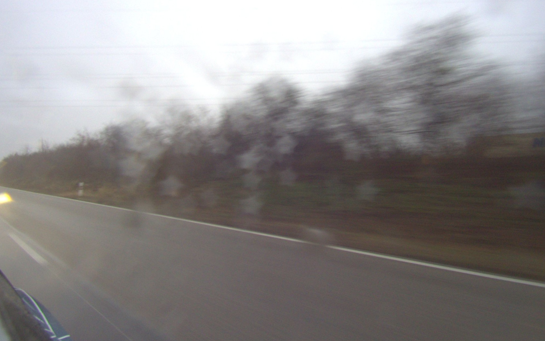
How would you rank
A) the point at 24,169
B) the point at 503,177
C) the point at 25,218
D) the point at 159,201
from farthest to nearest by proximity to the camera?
the point at 24,169 → the point at 159,201 → the point at 25,218 → the point at 503,177

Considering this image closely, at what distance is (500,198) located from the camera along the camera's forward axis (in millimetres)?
7231

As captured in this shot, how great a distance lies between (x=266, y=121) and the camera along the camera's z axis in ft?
44.7

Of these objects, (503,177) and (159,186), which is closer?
(503,177)

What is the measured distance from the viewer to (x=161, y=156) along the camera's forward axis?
21.5 metres

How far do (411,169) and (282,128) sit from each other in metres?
5.98

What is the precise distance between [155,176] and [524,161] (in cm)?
1916

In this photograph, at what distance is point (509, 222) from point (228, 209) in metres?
8.74

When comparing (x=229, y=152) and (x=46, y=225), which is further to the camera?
(x=229, y=152)

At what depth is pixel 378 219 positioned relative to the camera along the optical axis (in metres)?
8.27

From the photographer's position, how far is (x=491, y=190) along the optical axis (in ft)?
24.8

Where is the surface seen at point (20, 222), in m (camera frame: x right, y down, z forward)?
(-8.17, 1.64, 9.18)

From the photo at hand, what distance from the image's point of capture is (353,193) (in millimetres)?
9361

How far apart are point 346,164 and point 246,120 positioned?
6.54 metres

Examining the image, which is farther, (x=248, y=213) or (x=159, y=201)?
(x=159, y=201)

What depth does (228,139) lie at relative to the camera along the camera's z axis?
1531 centimetres

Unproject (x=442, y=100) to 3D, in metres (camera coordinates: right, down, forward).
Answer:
(5.26, -2.09, 8.93)

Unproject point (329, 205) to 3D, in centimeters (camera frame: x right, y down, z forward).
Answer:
(191, 114, 959)

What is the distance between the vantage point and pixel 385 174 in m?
9.62

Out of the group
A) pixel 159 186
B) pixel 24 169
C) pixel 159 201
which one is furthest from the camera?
pixel 24 169

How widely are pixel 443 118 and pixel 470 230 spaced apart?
3.69m

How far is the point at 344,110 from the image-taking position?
1129cm

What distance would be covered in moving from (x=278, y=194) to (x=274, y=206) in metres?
0.53
